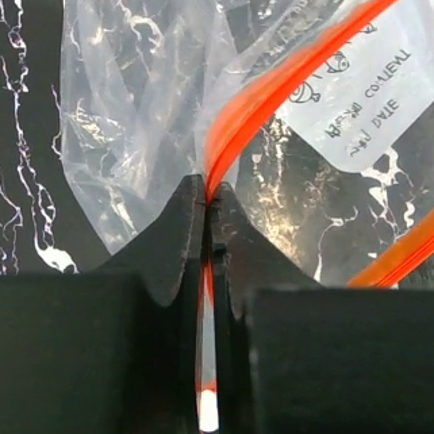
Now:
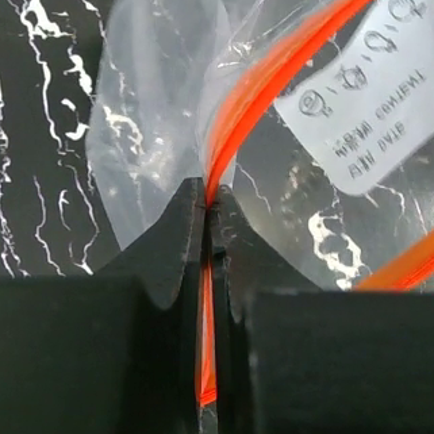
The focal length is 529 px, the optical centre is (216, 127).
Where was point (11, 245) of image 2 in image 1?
[27, 158]
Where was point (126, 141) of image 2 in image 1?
[146, 41]
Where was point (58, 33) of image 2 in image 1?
out of view
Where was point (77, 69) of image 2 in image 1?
out of view
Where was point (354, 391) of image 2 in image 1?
on the gripper
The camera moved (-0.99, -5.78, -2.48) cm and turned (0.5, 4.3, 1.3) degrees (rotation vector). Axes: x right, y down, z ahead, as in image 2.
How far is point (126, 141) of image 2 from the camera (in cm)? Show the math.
Same point in image 1: (146, 41)
Lens distortion: small
With the camera's turn undone = (146, 41) rotated by (-0.5, -4.3, -1.3) degrees = (103, 47)
Parallax in y = 47 - 141 = -94 px
Pixels from centre = 47 - 127 = -80 px
Depth = (focal length × move down - pixels from centre × move ahead) / parallax = (529 × (-5.78) - (-80) × (-2.48)) / (-94) = (-3057.62 - 198.4) / (-94) = -3256.02 / (-94) = 34.6 cm
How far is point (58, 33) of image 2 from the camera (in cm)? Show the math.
Same point in image 1: out of view, so can't triangulate
Estimated depth ≈ 36.7 cm
